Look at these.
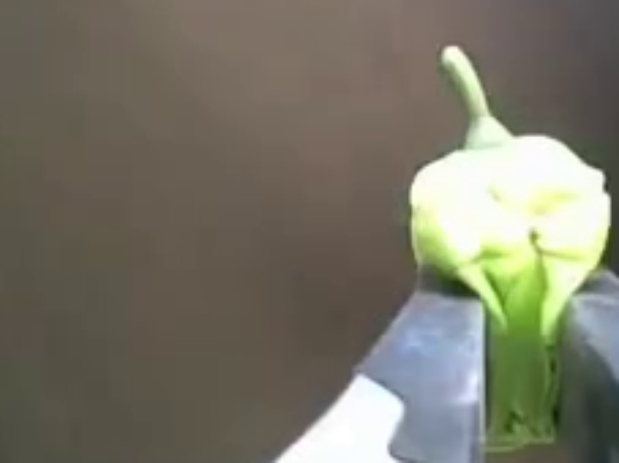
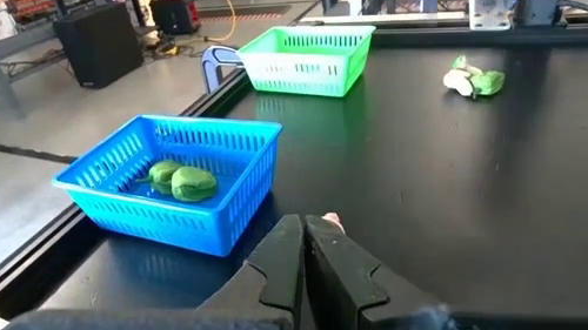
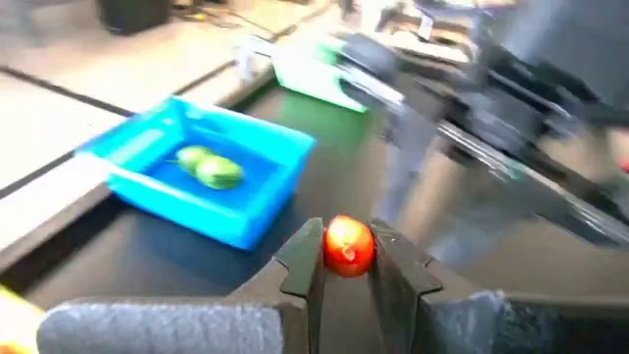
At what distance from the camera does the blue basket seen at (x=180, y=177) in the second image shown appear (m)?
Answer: About 0.316 m.
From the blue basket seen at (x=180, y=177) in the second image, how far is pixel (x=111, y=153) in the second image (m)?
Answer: I'd say 0.070 m.
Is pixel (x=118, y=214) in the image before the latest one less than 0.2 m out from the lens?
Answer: no
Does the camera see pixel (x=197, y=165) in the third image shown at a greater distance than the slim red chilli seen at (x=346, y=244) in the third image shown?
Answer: yes
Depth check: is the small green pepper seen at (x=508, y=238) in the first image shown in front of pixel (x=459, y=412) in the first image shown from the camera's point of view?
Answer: no
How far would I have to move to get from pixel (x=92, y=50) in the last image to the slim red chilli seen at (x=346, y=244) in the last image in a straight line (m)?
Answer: ~3.358 m
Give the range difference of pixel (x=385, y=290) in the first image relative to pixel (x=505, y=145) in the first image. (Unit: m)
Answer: About 0.039 m further away.
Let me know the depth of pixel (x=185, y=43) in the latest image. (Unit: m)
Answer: Looks like 2.916 m.
